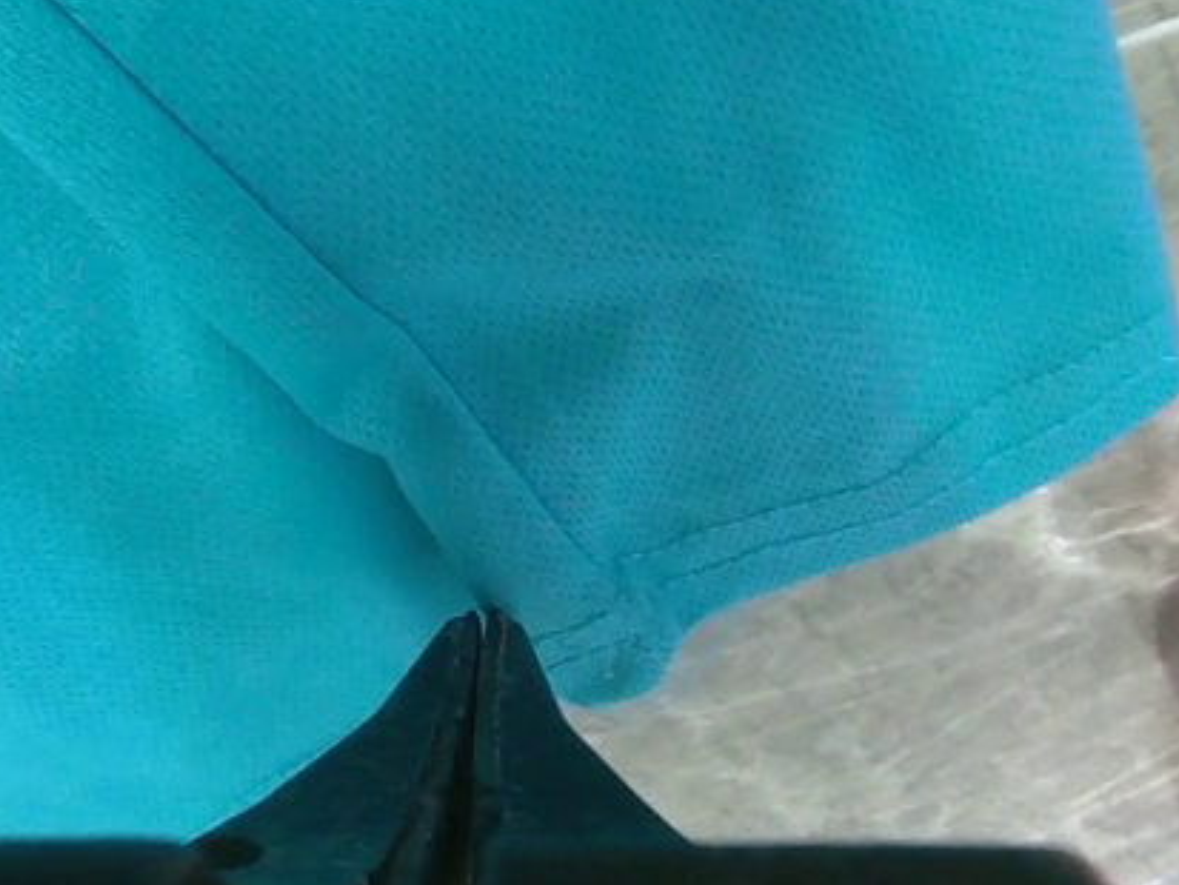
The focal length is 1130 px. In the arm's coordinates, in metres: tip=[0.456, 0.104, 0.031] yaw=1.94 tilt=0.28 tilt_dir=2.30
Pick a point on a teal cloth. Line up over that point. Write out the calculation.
Teal cloth: pixel (172, 264)
Going straight down, the gripper lands at: (465, 587)
Offset right in the image ≈ -0.028 m
Offset up in the image ≈ 0.056 m
Image right, in the arm's axes = (cos(yaw), sin(yaw)) = (cos(1.94), sin(1.94)) = (-0.361, 0.933)
Image up, in the arm's axes = (-sin(yaw), cos(yaw)) = (-0.933, -0.361)
Move = offset right × image right + offset up × image up = -0.028 × (-0.361, 0.933) + 0.056 × (-0.933, -0.361) = (-0.042, -0.046) m
New position = tip + move = (0.456, 0.104) + (-0.042, -0.046) = (0.414, 0.058) m
Distance to move = √((-0.042)² + (-0.046)²) = 0.062 m
Lined up before the move (within 0.02 m)? 0.062 ≥ 0.02, so no
